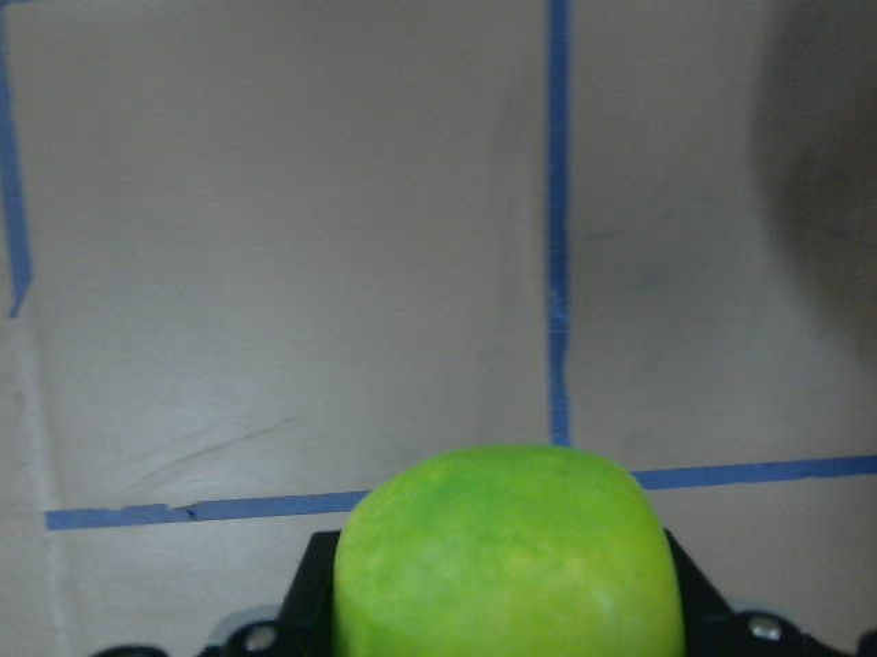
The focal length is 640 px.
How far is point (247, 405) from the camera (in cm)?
30.0
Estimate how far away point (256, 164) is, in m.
0.282
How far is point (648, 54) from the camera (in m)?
0.278
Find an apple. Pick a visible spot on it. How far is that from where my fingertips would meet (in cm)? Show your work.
Where the fingertips would meet: pixel (488, 557), depth ≈ 16.0 cm
Apple: pixel (495, 550), depth ≈ 12.5 cm
Forward = object depth - fingertip depth = 12.5 - 16.0 = -3.5 cm
Right of the fingertips ≈ -0.1 cm
Down from the fingertips ≈ -1.4 cm
Distance = √(forward² + right² + down²) = √((-3.5)² + (-0.1)² + (-1.4)²) = 3.8 cm
